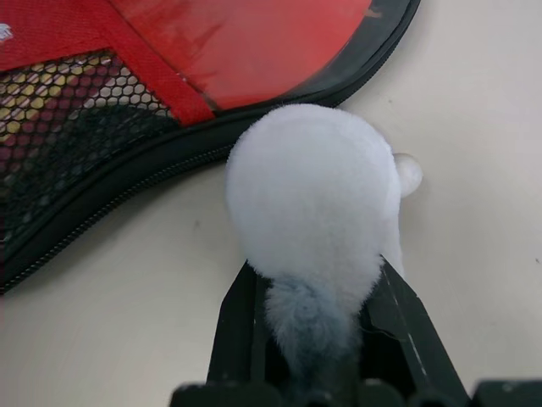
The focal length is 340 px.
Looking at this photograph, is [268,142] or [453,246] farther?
[453,246]

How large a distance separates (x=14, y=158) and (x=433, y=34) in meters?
0.176

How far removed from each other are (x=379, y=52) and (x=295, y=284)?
0.381ft

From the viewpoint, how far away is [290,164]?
0.067 meters

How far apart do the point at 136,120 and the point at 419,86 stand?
11.8cm

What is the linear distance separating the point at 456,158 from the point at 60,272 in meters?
0.157

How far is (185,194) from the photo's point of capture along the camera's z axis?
121 mm

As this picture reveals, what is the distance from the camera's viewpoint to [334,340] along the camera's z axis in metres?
0.061

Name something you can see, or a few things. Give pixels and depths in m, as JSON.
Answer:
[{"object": "case", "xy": [127, 111], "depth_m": 0.113}]

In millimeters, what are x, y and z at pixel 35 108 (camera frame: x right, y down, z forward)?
(-76, -31, 109)

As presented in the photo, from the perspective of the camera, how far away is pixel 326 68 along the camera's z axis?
134 millimetres

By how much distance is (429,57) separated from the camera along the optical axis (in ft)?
0.491

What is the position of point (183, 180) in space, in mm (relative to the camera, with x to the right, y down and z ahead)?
(-30, -8, 122)

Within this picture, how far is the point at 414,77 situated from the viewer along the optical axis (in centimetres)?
14.6

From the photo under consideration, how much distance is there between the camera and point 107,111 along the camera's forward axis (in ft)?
0.368

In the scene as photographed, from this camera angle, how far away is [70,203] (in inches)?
4.17

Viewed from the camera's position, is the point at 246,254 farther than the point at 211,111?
No
